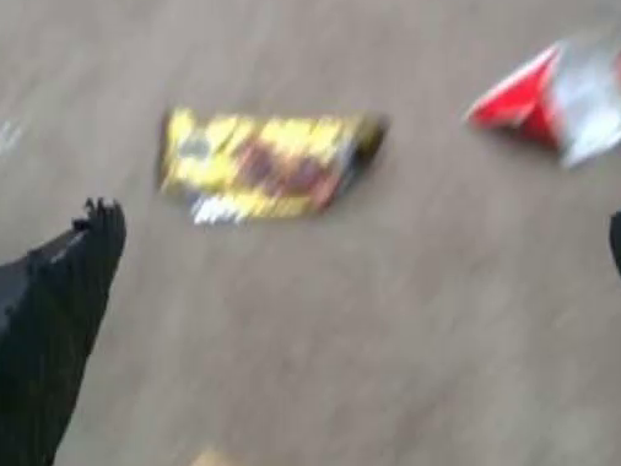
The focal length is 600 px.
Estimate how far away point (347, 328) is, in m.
0.444
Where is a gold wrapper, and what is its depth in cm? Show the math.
Pixel: (237, 167)
Edge pixels: (158, 164), (361, 172)
Span in the image = √((361 - 158)² + (172 - 164)²) = 203 px
Actual span ≈ 17.6 cm
Distance from the camera = focal length · actual span / span in the image = 600 · 17.6 / 203 = 52.0 cm
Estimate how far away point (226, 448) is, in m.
0.396
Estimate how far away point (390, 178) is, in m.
0.528
